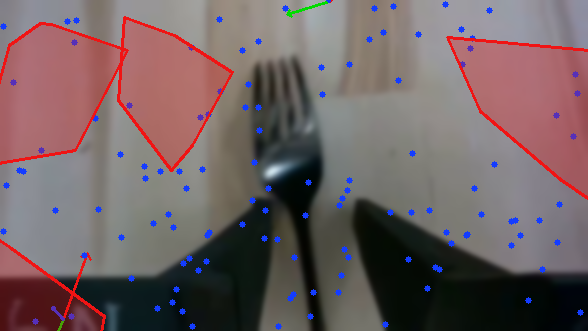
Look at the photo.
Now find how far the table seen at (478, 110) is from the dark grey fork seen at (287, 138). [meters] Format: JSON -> {"estimate_m": 0.069}
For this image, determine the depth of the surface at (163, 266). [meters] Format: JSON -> {"estimate_m": 0.109}
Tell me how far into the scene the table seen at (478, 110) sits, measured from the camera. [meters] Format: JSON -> {"estimate_m": 0.105}
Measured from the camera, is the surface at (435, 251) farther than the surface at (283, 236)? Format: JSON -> {"estimate": false}
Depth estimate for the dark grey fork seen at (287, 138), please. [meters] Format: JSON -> {"estimate_m": 0.107}
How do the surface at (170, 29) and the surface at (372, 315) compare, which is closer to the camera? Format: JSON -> {"estimate": "surface at (372, 315)"}
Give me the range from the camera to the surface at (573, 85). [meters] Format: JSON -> {"estimate_m": 0.103}
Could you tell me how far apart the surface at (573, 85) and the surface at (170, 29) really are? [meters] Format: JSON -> {"estimate_m": 0.152}
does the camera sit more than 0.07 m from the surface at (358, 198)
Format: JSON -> {"estimate": true}
